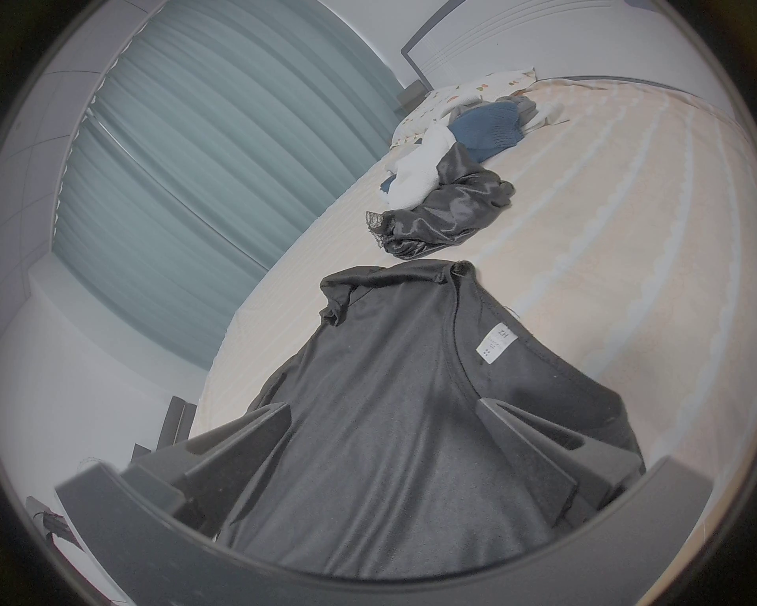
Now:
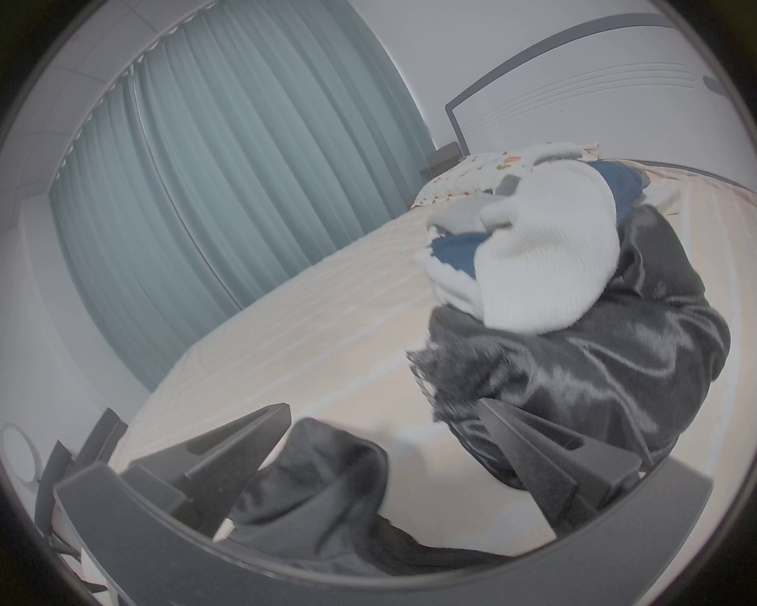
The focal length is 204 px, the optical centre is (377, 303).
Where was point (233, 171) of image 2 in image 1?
[227, 160]
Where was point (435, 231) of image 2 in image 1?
[389, 174]
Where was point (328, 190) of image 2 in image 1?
[315, 151]
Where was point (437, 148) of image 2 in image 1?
[404, 87]
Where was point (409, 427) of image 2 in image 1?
[378, 260]
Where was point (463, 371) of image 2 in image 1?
[381, 225]
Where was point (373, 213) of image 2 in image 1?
[360, 160]
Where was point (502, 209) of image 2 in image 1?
[400, 164]
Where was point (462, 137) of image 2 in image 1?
[423, 75]
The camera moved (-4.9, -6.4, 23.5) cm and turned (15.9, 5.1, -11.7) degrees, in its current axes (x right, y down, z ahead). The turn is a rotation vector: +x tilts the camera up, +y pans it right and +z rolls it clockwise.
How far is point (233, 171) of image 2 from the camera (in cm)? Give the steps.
In image 1: (227, 160)
Lens distortion: too large to triangulate
Estimated depth ≈ 94.8 cm
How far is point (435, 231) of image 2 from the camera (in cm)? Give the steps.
In image 1: (389, 174)
Lens distortion: too large to triangulate
Estimated depth ≈ 28.3 cm
